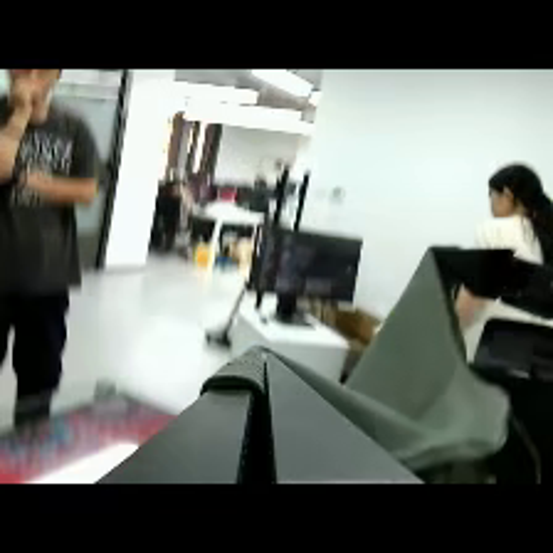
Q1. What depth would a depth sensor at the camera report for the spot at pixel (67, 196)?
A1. It's roughly 1.65 m from the lens.

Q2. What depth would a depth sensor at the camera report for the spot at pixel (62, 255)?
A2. It's roughly 1.72 m from the lens.

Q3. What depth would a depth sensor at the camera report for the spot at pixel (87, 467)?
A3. It's roughly 1.21 m from the lens.

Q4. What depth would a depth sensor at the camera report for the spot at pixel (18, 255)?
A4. It's roughly 1.64 m from the lens.

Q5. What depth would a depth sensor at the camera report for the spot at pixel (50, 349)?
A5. It's roughly 1.84 m from the lens.

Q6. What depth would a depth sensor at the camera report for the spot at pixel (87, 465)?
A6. It's roughly 1.22 m from the lens.

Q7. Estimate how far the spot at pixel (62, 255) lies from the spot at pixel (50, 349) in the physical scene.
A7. My estimate is 0.32 m.

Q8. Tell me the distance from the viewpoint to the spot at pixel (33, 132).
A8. It's roughly 1.58 m from the lens.

